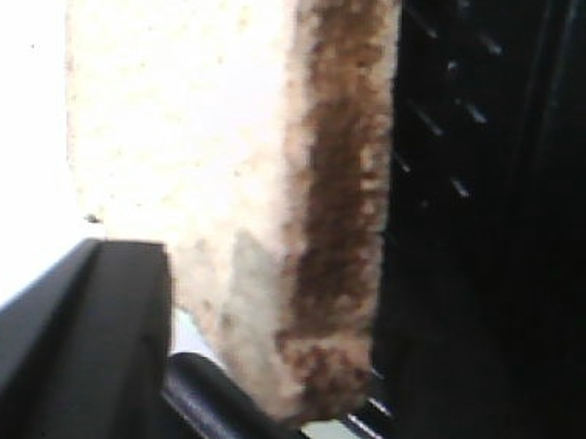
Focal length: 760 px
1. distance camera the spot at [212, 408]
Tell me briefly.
It's roughly 7.2 inches from the lens.
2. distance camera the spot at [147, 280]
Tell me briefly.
It's roughly 4.1 inches from the lens.
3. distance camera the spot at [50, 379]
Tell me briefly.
It's roughly 3.4 inches from the lens.
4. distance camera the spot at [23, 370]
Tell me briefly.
It's roughly 3.3 inches from the lens.
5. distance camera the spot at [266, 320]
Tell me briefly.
It's roughly 4.3 inches from the lens.
